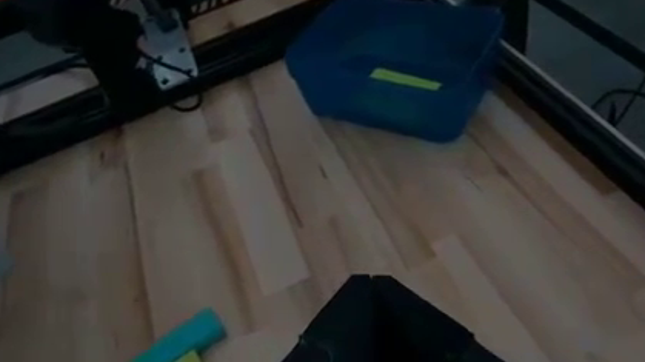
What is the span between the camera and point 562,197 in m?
0.40

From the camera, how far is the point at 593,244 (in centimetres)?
36.6

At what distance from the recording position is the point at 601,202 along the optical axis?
1.273ft

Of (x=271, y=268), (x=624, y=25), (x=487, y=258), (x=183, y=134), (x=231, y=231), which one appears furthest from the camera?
(x=624, y=25)

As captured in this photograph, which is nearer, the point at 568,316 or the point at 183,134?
the point at 568,316

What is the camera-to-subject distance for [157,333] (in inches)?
15.54

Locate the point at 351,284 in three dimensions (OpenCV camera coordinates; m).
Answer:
(0.006, 0.020, 0.097)

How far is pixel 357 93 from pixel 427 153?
3.39 inches

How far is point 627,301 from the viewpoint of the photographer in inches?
13.05

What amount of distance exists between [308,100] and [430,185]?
0.538 ft

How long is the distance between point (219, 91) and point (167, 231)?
0.680 ft

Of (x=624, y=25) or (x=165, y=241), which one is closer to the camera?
(x=165, y=241)

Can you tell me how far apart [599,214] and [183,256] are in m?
0.34

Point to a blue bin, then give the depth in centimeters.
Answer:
(405, 62), 54.5 centimeters

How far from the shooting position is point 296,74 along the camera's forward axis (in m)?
0.50

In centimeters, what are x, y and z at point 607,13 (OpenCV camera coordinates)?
(108.6, -63.8, 193.3)

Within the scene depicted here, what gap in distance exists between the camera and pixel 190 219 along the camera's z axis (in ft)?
1.55

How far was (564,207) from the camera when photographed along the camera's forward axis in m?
0.39
